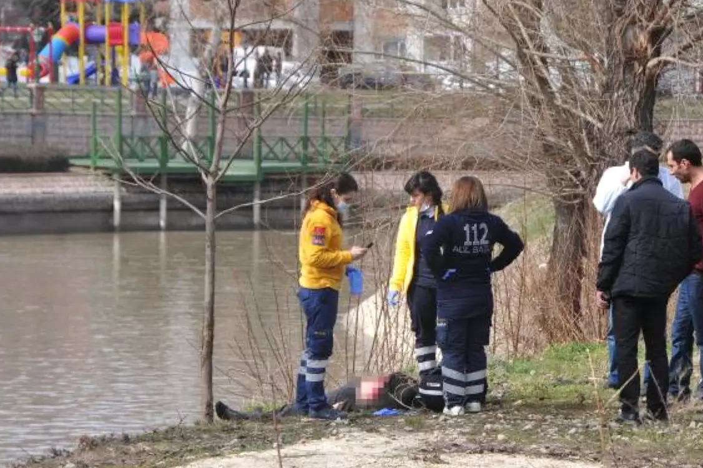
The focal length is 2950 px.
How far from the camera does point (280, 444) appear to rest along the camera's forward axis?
16140 millimetres

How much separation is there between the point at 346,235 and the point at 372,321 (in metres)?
14.2

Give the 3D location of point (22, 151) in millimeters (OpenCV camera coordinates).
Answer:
(-8752, -2190, 78339)

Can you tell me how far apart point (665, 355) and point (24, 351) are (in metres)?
21.5

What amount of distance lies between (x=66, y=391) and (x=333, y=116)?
4391cm

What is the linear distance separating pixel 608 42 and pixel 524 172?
360 centimetres

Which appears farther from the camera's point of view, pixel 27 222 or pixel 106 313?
pixel 27 222

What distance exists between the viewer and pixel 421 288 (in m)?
19.0

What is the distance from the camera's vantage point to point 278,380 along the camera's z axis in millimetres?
25797

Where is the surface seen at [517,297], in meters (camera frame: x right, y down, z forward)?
(1.60, 0.61, 28.26)

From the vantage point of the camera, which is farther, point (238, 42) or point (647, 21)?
point (238, 42)

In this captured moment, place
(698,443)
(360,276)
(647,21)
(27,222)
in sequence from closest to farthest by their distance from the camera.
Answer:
(698,443) < (360,276) < (647,21) < (27,222)

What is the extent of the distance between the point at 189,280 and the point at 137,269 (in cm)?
386

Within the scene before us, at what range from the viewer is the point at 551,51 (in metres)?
28.4

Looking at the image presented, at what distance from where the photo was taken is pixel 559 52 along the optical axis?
1114 inches

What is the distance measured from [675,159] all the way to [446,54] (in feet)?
50.7

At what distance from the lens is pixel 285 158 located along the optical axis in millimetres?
77195

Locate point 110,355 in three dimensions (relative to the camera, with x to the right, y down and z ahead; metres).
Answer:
(-2.96, 1.50, 36.26)

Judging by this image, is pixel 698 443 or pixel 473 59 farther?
pixel 473 59

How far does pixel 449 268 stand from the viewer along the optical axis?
17858 millimetres

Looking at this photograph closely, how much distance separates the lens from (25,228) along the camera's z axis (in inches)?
2754

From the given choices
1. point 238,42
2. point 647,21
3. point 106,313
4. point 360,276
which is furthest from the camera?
point 238,42

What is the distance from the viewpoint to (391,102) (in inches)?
1296
